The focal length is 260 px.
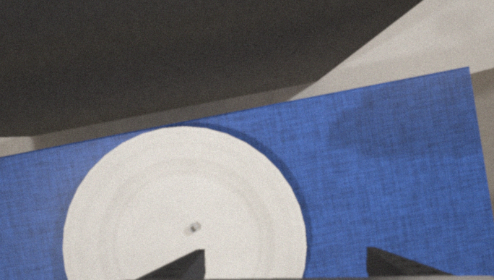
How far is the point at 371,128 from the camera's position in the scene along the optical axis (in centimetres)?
28.9

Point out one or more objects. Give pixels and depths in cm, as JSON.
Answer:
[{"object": "plate", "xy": [172, 195], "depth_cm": 29.5}, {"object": "nut", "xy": [193, 231], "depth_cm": 29.2}]

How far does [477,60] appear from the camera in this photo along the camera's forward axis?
935mm

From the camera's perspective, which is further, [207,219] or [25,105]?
[25,105]

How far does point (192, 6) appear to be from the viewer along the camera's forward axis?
26.0cm

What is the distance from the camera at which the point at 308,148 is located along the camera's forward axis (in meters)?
0.292

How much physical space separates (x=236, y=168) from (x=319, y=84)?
2.522 ft

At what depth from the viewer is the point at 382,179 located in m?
0.291

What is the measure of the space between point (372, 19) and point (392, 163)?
239 millimetres

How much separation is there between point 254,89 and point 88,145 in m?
0.621

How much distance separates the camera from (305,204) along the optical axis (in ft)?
0.966

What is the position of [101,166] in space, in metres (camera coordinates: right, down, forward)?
(-0.155, 0.028, 0.284)

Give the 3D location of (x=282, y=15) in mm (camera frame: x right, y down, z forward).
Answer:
(45, -154, 319)

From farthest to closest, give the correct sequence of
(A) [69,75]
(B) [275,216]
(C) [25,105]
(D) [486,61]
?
(D) [486,61]
(C) [25,105]
(A) [69,75]
(B) [275,216]

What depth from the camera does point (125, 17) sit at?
0.854 feet

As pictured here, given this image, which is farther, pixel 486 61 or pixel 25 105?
pixel 486 61

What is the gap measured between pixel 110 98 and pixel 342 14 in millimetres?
519

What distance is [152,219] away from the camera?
0.972 ft
